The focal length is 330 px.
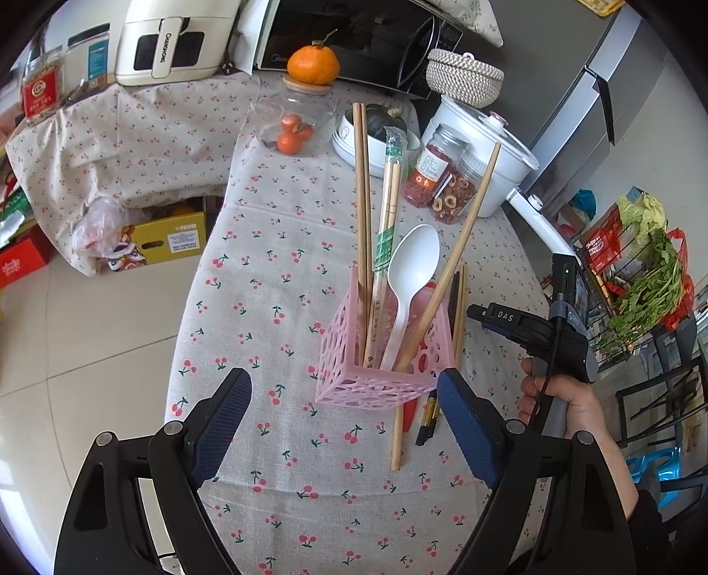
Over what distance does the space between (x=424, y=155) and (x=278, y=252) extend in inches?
11.02

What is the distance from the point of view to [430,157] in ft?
1.215

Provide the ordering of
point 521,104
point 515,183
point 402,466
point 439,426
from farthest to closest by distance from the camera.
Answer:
point 521,104 → point 515,183 → point 439,426 → point 402,466

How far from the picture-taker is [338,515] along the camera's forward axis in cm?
17.2

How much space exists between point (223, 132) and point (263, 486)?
1.961 feet

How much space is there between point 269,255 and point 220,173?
14.60 inches

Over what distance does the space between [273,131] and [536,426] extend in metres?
0.529

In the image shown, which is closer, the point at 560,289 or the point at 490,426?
the point at 490,426

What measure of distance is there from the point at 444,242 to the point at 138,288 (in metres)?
0.656

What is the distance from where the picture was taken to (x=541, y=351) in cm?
21.6

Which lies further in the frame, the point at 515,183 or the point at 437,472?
the point at 515,183

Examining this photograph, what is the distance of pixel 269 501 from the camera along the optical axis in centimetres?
16.3

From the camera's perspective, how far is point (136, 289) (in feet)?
1.640

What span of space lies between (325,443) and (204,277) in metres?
0.197

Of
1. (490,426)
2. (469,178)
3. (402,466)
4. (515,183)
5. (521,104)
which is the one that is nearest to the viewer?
(490,426)

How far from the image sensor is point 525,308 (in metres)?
0.406

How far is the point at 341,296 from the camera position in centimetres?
29.6

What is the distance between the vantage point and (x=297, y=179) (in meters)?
0.374

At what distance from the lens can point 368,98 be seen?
54.0 centimetres

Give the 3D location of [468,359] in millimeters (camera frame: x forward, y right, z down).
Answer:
(304, 150, 75)

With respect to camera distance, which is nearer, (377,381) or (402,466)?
(377,381)

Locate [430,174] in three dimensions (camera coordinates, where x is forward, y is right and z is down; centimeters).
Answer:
(38.8, 13.5, -19.9)

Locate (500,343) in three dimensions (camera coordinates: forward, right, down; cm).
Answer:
(34.0, 22.0, 6.3)
